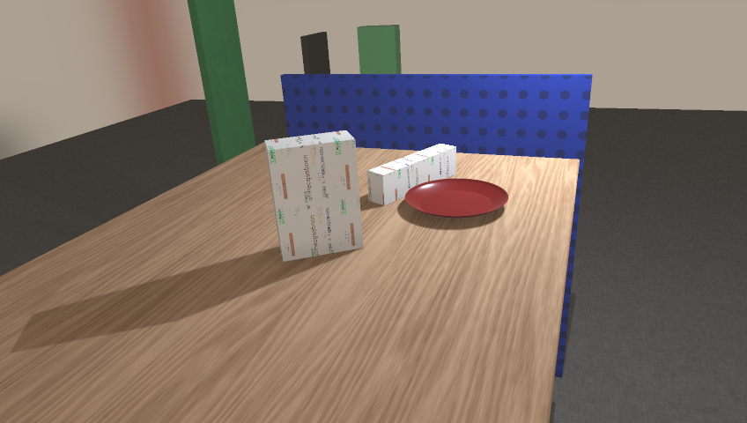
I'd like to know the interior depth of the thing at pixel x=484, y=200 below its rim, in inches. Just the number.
0.7
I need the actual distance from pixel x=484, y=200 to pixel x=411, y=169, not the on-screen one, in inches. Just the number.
6.4
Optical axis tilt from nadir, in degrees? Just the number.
67
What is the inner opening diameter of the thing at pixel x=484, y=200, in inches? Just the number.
7.8
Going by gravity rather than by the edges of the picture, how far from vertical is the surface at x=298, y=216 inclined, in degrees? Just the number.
0
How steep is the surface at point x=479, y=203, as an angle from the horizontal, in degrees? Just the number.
0
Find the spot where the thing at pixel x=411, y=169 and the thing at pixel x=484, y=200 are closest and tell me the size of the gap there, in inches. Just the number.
0.5
